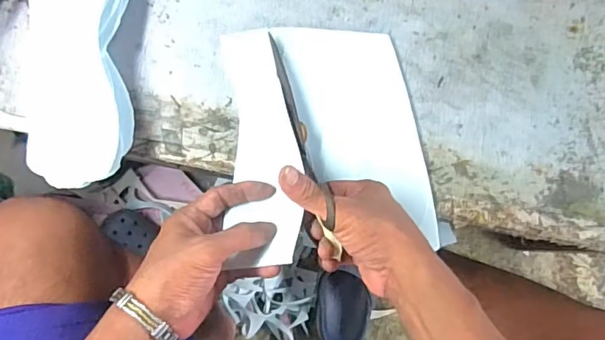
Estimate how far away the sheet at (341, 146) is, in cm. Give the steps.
Endpoints: (287, 27), (287, 265)
Physical size ~ 23.6 cm
Size in the image = 265 - 27 = 238 px
Focal length ~ 490 px
Distance = focal length * physical size / size in the image = 490 * 23.6 / 238 = 48.6 cm
